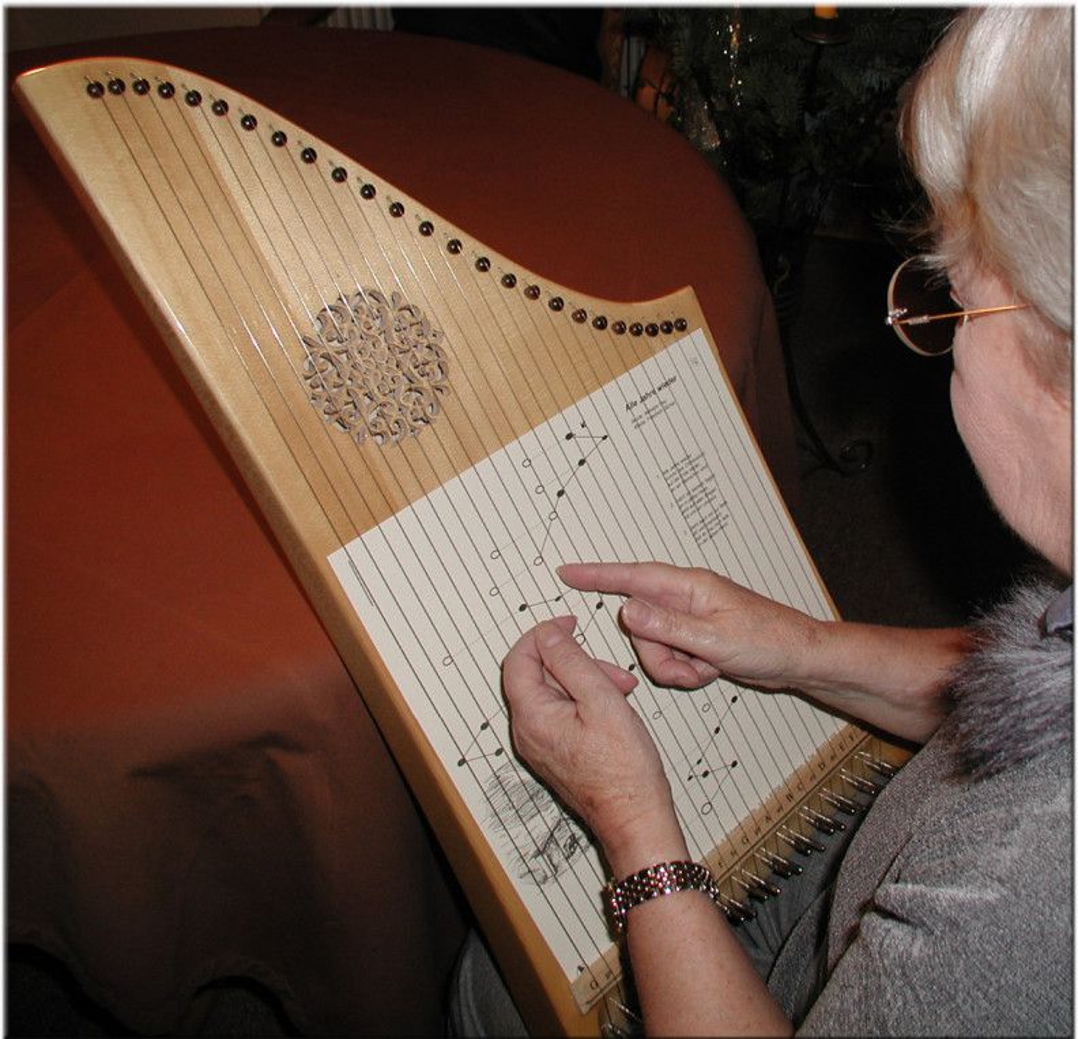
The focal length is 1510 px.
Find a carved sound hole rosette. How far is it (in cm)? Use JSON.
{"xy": [376, 367], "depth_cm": 90.7}
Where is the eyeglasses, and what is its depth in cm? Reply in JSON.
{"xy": [928, 308], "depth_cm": 100.2}
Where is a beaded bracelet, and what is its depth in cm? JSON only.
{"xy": [658, 887], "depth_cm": 91.0}
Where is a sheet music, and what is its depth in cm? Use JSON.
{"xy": [509, 582], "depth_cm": 96.4}
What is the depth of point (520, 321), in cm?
98.8
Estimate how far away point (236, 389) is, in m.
0.856
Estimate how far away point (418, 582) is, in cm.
91.9
